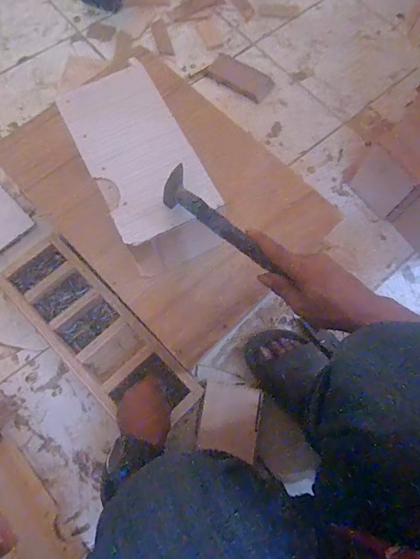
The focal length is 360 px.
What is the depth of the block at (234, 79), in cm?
82.3
